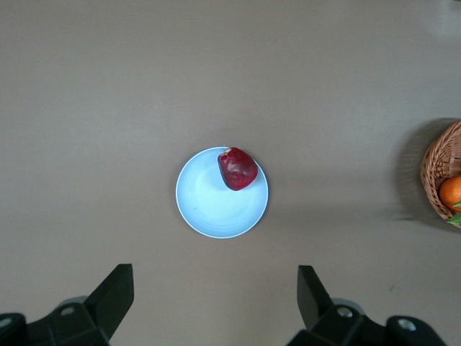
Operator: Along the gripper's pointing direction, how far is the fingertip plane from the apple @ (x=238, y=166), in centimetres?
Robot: 37.5 centimetres.
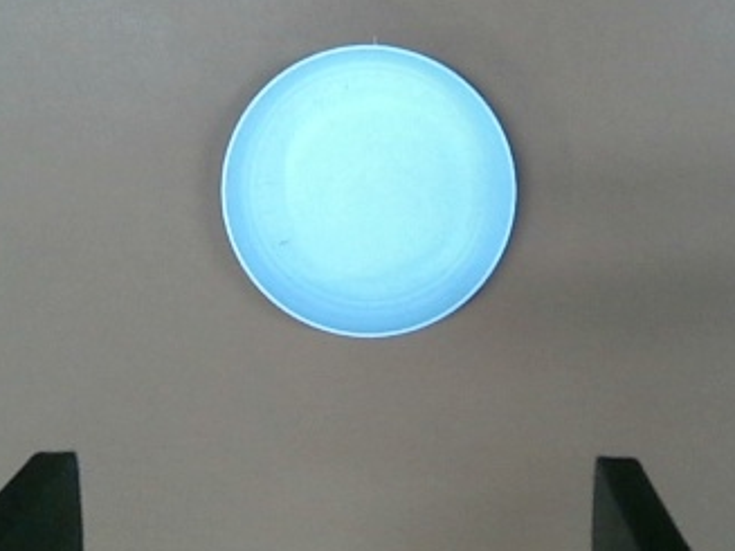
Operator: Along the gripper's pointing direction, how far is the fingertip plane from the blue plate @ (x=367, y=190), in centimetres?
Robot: 44.7 centimetres.
